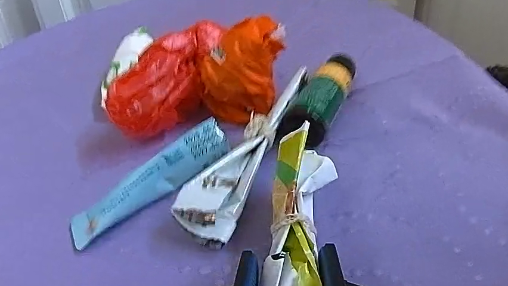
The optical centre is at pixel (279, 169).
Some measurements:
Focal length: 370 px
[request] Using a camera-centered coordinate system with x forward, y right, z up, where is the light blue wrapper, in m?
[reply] (0.161, -0.039, 0.011)
